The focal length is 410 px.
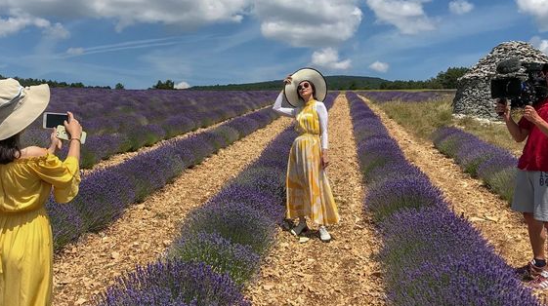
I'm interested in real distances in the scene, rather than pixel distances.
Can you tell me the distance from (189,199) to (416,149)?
6.61 meters

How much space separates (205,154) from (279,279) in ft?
18.8

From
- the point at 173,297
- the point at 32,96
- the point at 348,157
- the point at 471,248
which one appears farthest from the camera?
the point at 348,157

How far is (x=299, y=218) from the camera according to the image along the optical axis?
183 inches

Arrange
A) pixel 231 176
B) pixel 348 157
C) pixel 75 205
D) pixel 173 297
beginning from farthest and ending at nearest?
pixel 348 157
pixel 231 176
pixel 75 205
pixel 173 297

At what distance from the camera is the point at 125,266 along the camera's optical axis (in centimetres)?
366

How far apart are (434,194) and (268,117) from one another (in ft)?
43.2

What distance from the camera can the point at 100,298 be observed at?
3.01 meters

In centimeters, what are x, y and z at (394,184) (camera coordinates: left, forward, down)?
(-140, 485, 37)

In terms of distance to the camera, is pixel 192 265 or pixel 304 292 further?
pixel 304 292

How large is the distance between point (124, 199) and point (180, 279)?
117 inches

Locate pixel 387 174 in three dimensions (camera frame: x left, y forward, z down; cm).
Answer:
(-161, 590, 32)

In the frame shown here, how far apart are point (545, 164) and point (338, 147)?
299 inches

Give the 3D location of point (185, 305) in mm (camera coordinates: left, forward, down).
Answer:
(443, 2024, 763)

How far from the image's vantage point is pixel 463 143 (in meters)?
9.18

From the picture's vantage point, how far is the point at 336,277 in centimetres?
360

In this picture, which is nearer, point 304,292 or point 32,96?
point 32,96

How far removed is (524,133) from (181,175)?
18.5ft

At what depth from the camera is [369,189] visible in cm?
548

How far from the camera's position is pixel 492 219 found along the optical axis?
5110mm

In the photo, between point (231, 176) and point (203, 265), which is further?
point (231, 176)

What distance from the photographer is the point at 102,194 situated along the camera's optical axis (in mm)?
4624

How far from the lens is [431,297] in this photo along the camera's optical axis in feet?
7.95
